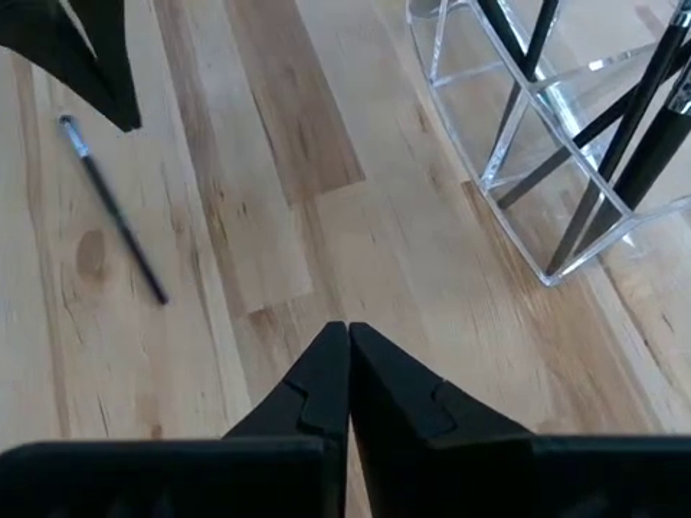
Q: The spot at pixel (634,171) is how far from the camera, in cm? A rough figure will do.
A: 19 cm
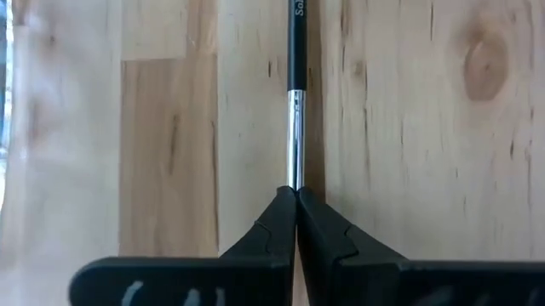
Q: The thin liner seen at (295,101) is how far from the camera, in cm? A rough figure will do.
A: 11 cm
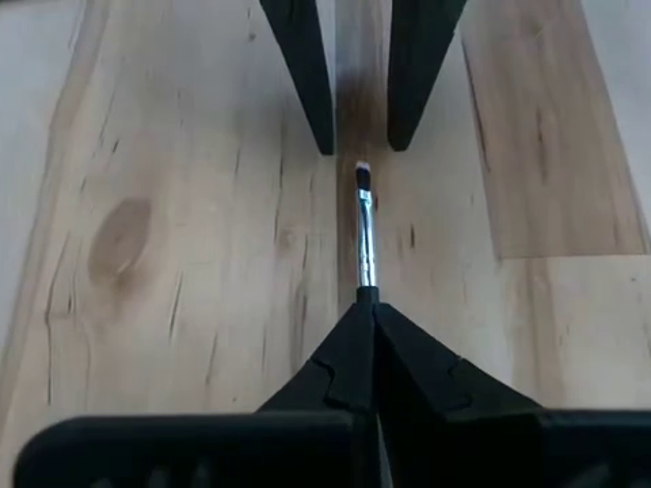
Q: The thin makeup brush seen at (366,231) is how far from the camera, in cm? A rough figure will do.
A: 13 cm
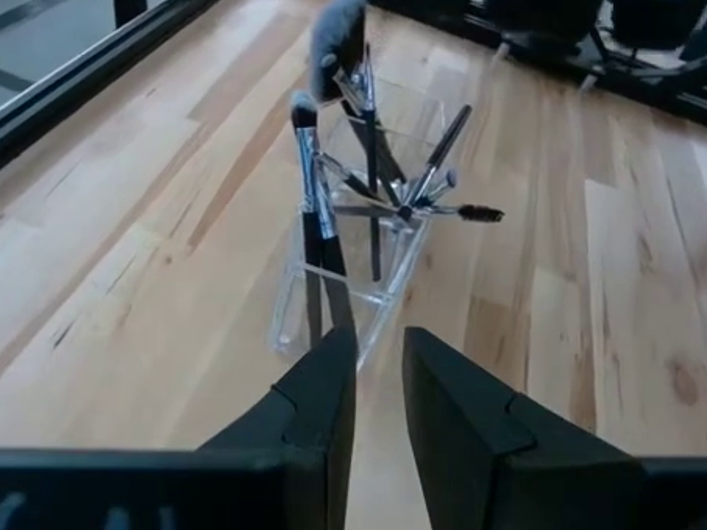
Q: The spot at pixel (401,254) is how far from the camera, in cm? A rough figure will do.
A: 35 cm
